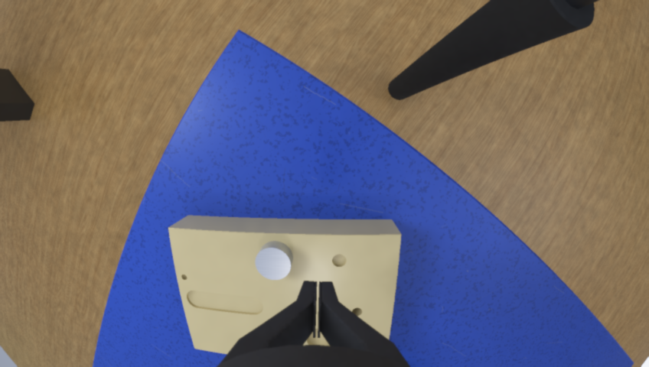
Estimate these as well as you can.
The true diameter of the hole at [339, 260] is 1.1 cm.
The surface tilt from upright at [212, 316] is 90 deg.
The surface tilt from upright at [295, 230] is 1 deg.
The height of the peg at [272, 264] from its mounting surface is 1.4 cm.
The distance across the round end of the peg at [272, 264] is 2.7 cm.
